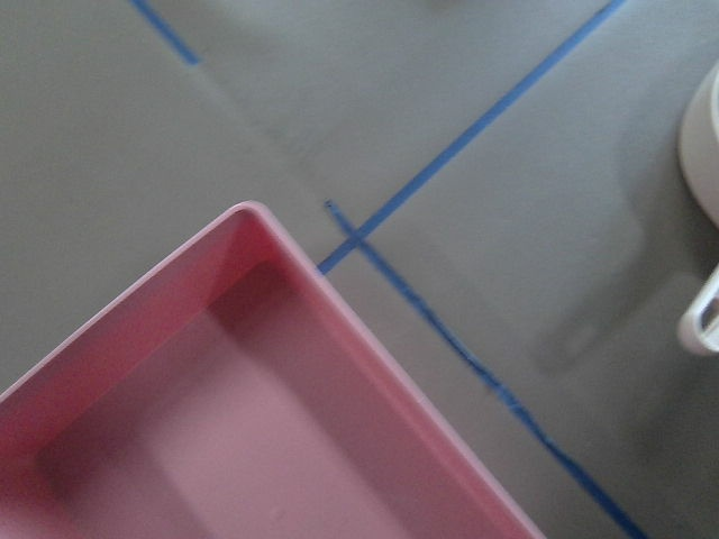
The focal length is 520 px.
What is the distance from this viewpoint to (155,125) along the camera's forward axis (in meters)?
0.441

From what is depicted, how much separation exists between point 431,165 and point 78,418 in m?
0.337

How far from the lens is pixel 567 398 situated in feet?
1.310

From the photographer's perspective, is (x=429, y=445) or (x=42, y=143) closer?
(x=429, y=445)

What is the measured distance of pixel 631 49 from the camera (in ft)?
1.503

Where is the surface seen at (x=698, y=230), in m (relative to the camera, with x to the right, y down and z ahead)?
(0.279, -0.034, 0.430)

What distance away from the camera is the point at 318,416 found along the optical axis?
15.33 inches

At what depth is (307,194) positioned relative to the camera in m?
0.430

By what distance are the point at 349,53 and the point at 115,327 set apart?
298 millimetres

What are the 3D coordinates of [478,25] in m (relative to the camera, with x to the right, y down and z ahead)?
(0.105, -0.219, 0.463)

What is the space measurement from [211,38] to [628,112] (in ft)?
1.201

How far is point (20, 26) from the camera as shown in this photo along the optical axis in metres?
0.455

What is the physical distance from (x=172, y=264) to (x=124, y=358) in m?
0.102

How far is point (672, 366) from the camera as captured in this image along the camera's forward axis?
16.03 inches

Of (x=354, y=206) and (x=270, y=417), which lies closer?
(x=270, y=417)

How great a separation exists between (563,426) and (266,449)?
22.3cm

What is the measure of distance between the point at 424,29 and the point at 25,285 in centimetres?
39.7

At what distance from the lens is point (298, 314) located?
0.402 m

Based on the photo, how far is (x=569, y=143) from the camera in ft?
1.450

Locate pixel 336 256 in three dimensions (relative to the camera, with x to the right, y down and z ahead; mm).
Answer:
(-19, -13, 415)

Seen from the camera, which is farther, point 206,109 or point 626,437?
point 206,109
